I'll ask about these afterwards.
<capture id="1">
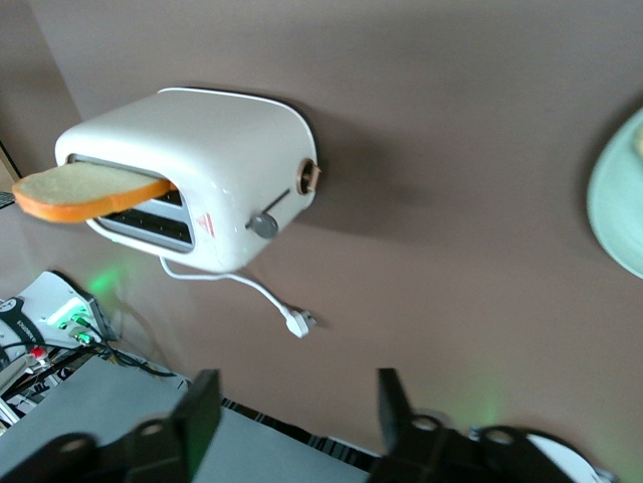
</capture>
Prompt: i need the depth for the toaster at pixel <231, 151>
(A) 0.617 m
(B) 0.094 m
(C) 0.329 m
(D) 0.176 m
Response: C

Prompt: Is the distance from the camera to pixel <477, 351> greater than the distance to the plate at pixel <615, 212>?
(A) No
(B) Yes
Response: B

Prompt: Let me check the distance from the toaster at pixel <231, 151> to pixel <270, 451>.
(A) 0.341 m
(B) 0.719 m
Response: B

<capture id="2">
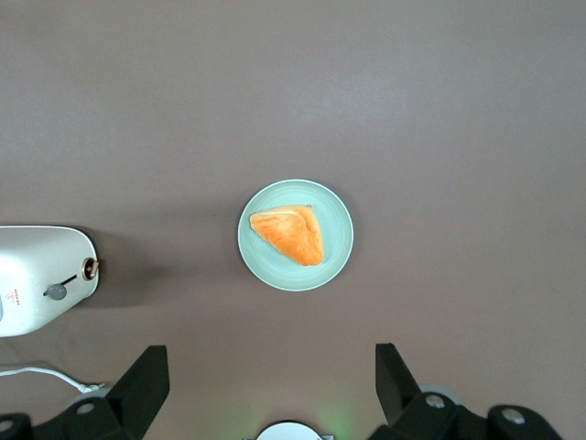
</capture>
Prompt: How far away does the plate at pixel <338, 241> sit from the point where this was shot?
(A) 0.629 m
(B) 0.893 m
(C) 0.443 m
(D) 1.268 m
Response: A

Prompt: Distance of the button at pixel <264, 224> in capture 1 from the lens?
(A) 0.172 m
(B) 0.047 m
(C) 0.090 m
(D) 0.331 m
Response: D

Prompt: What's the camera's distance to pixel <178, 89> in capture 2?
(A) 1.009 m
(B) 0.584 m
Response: B

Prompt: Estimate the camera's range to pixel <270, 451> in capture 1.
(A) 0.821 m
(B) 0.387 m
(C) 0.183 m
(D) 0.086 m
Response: A

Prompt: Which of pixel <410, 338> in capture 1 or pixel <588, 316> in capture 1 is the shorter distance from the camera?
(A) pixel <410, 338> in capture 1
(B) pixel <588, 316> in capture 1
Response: B

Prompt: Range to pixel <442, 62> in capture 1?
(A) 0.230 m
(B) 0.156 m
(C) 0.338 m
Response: C

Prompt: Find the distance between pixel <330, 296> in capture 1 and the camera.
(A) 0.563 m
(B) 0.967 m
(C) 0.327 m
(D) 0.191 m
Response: A

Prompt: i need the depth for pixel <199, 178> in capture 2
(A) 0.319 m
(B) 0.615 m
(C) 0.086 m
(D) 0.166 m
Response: B

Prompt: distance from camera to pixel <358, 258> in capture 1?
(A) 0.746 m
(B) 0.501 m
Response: B

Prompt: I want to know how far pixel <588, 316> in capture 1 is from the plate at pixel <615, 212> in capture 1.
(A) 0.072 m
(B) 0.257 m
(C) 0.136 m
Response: C

